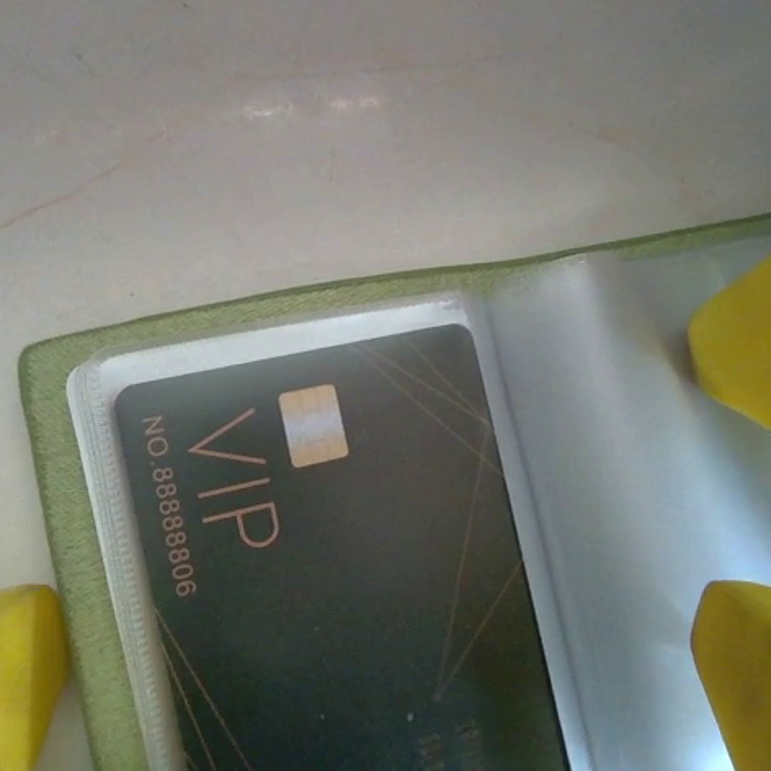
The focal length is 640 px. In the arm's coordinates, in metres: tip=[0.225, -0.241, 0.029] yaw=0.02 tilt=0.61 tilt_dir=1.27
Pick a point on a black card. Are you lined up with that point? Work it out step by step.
Black card: pixel (335, 543)
Going straight down, the gripper lands at: (372, 610)
Offset right in the picture: about -0.006 m
Offset up in the picture: about 0.010 m
Picture right, in the arm's axes = (cos(yaw), sin(yaw)) = (cos(0.02), sin(0.02)) = (1.000, 0.020)
Picture up, in the arm's axes = (-sin(yaw), cos(yaw)) = (-0.020, 1.000)
Move = offset right * picture right + offset up * picture up = -0.006 * (1.000, 0.020) + 0.010 * (-0.020, 1.000) = (-0.006, 0.010) m
Target = tip + move = (0.225, -0.241) + (-0.006, 0.010) = (0.219, -0.231) m
Length of the move = sqrt((-0.006)^2 + 0.010^2) = 0.012 m
Lined up (within 0.02 m)? 0.012 < 0.02, so yes
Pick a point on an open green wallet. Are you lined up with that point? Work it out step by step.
Open green wallet: pixel (49, 461)
Going straight down, the gripper lands at: (372, 610)
Offset right in the picture: about -0.049 m
Offset up in the picture: about 0.023 m
Picture right, in the arm's axes = (cos(yaw), sin(yaw)) = (cos(0.02), sin(0.02)) = (1.000, 0.020)
Picture up, in the arm's axes = (-sin(yaw), cos(yaw)) = (-0.020, 1.000)
Move = offset right * picture right + offset up * picture up = -0.049 * (1.000, 0.020) + 0.023 * (-0.020, 1.000) = (-0.049, 0.022) m
Target = tip + move = (0.225, -0.241) + (-0.049, 0.022) = (0.176, -0.219) m
Length of the move = sqrt((-0.049)^2 + 0.022^2) = 0.054 m
Lined up (within 0.02 m)? 0.054 >= 0.02, so no
